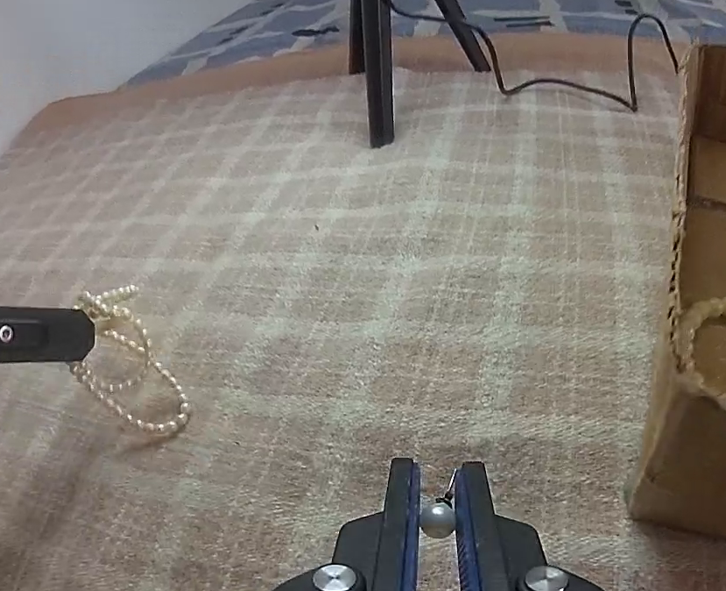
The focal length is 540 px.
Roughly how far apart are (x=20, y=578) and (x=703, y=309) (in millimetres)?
277

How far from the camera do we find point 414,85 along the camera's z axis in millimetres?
390

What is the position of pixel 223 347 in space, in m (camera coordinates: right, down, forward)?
(-0.059, 0.021, 0.221)

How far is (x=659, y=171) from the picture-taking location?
0.26 meters

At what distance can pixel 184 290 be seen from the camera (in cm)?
25.7

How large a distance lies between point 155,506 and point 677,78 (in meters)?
0.43

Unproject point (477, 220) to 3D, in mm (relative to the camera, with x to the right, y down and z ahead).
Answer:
(54, -36, 250)

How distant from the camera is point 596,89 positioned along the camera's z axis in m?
0.34

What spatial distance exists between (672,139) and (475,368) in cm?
21.1

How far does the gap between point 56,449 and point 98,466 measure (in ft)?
0.10

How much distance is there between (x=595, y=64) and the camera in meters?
0.38

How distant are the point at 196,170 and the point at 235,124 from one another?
0.230 feet

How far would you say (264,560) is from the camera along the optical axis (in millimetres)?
149

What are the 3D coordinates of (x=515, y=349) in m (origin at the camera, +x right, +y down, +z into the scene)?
(0.055, 0.019, 0.188)

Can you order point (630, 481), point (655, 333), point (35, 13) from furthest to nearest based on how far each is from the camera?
point (35, 13)
point (655, 333)
point (630, 481)

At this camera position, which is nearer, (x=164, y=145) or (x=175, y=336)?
(x=175, y=336)

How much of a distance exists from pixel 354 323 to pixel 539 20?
50.7cm

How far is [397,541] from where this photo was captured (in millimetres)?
85

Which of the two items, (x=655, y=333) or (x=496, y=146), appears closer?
(x=655, y=333)

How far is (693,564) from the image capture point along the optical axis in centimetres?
11.6

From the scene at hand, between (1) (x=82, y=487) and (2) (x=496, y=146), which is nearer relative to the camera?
(1) (x=82, y=487)

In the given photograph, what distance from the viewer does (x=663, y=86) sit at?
0.34 metres

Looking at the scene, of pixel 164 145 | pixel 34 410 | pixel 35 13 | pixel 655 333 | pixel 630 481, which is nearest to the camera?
pixel 630 481
